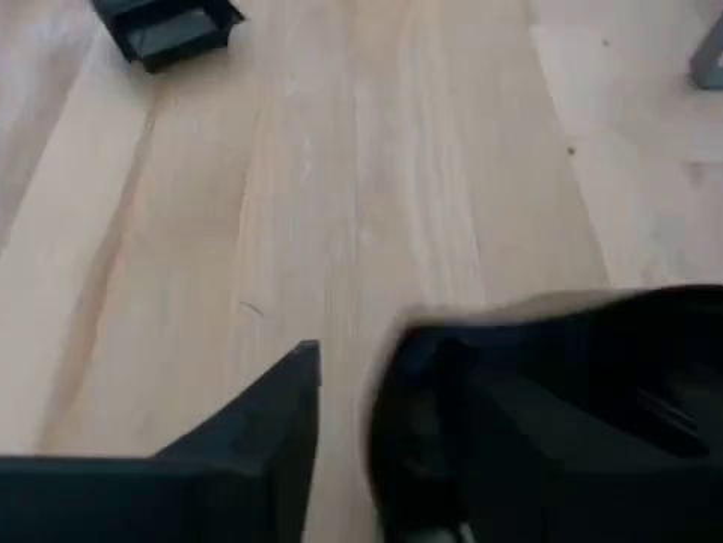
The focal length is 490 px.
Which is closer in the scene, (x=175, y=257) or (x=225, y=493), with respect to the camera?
(x=225, y=493)

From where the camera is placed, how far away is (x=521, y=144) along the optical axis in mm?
224

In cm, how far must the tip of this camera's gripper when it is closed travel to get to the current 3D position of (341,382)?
5.6

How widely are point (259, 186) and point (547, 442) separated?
16.6 cm

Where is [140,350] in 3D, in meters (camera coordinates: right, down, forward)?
(-0.076, 0.027, 0.162)

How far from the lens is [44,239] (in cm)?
18.4

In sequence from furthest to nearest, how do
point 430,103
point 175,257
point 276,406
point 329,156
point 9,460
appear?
point 430,103
point 329,156
point 175,257
point 276,406
point 9,460

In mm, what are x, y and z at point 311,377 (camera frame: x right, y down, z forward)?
(-9, 19, 85)

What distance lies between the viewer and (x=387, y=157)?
216 millimetres

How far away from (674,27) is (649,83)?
5.4cm

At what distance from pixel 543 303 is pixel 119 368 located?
150mm

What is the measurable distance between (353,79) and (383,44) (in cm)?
3.3

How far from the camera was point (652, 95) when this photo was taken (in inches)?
9.64

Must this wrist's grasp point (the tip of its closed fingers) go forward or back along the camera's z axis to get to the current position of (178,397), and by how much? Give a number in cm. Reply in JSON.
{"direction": "forward", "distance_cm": 4.6}

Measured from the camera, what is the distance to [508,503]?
73mm

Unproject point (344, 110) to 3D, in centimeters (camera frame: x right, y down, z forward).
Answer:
(-0.9, -7.6, 23.1)

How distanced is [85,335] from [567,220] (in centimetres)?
18.8

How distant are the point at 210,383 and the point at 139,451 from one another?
0.096ft

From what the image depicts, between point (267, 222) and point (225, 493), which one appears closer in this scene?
point (225, 493)

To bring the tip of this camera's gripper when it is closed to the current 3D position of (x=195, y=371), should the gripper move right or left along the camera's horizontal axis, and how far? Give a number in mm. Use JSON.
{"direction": "left", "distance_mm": 59}

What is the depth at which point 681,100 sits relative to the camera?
244 millimetres

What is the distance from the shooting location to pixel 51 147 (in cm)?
21.0

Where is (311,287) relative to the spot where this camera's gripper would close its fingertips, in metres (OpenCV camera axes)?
(-0.021, -0.013, 0.070)

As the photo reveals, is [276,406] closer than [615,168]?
Yes

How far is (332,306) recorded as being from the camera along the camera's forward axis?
176 millimetres

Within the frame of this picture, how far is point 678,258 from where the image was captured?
195mm

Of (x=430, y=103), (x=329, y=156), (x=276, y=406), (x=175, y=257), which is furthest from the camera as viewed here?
(x=430, y=103)
